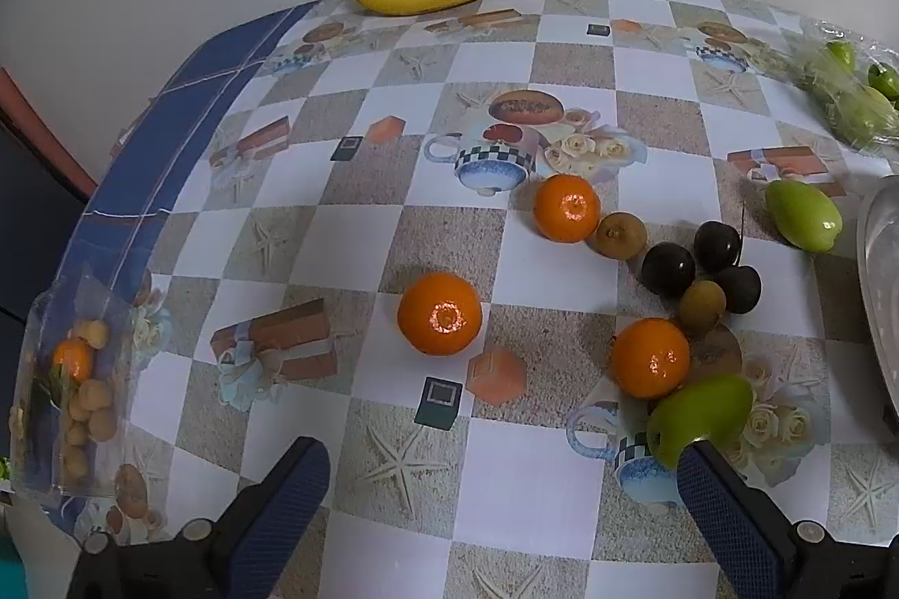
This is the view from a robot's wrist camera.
### For an arm entering from the left edge of the camera's view, which of the orange at x=441, y=307 or the dark fruit at x=669, y=263 is first in line?
The orange

### Which way, left or right, would the orange at x=441, y=307 travel in the picture if someone kicked it straight away from the dark fruit at x=669, y=263?
Left

